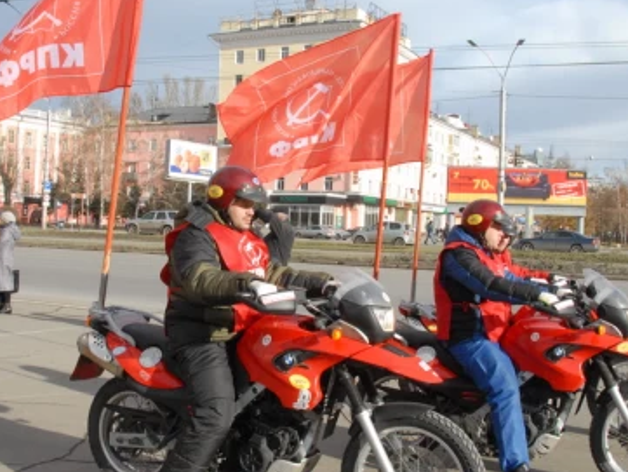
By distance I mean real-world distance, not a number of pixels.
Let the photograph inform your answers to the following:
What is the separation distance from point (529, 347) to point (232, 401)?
1.87 m

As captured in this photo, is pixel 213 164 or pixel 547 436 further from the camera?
pixel 213 164

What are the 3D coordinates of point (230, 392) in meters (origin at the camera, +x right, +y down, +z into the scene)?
(-0.41, 0.76, 4.00)

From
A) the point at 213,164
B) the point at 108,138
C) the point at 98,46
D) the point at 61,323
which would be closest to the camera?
the point at 98,46

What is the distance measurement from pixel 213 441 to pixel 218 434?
4 centimetres

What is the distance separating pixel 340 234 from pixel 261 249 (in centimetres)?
5930

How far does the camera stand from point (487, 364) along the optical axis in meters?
4.52

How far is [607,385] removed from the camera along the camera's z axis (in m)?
4.85

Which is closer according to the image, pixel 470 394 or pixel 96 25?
pixel 470 394

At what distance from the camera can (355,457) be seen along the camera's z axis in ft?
13.1

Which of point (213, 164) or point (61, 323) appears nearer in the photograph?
point (61, 323)

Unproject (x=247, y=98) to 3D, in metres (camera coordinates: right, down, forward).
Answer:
(-0.68, -1.41, 8.53)

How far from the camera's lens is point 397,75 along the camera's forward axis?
9956mm

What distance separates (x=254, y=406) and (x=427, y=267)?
2571 cm

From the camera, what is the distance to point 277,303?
12.2 ft

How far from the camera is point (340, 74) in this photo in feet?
28.5

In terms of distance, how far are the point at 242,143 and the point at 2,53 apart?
271 centimetres

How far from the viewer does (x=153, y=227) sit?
62.5 metres

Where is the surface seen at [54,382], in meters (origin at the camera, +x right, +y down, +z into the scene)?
(-2.45, 1.38, 7.73)

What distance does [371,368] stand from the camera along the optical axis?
403 centimetres

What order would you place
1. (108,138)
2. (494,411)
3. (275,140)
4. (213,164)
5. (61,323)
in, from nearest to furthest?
(494,411), (275,140), (61,323), (213,164), (108,138)

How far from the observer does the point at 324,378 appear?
13.2ft

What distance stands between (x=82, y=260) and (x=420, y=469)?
81.1 feet
